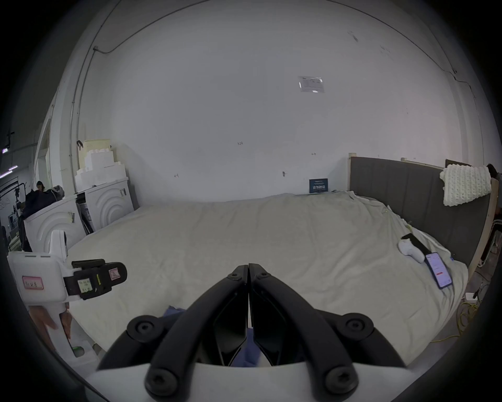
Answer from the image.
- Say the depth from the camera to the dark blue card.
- 1.211 m
